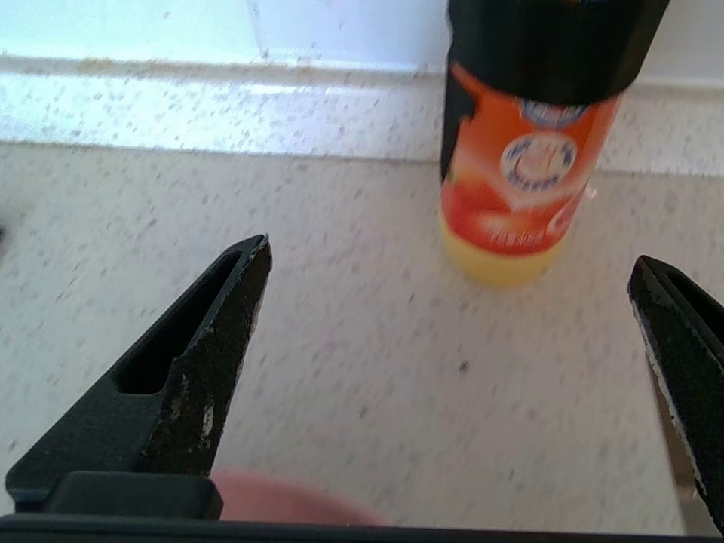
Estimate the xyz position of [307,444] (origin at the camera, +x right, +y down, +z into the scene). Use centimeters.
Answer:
(-1.9, 6.2, 17.6)

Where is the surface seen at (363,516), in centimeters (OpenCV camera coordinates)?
(0.1, 8.0, 15.9)

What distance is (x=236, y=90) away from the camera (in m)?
0.239

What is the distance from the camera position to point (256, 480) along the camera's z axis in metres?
0.165

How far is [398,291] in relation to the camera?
213mm

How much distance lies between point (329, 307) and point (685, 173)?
19.7 cm

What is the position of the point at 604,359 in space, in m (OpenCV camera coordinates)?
(0.098, 0.035, 0.189)

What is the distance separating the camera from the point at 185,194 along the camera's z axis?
0.841 ft

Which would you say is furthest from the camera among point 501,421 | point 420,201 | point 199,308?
point 420,201

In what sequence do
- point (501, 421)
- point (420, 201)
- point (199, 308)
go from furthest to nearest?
point (420, 201), point (501, 421), point (199, 308)

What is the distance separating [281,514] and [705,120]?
0.247 meters

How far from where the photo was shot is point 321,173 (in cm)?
25.9

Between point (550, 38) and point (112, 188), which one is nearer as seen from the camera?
point (550, 38)

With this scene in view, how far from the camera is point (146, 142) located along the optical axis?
0.273 m

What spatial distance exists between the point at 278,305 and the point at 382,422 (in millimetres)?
68

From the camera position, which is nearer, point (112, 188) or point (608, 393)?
point (608, 393)

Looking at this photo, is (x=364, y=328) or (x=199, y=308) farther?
(x=364, y=328)

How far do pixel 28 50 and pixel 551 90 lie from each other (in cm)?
25.5

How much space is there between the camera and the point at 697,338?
8.4 cm

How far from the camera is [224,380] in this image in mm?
97

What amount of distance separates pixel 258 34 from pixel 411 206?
10.5 cm

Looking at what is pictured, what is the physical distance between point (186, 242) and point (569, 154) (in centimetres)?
17.3

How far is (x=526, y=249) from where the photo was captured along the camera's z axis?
182mm
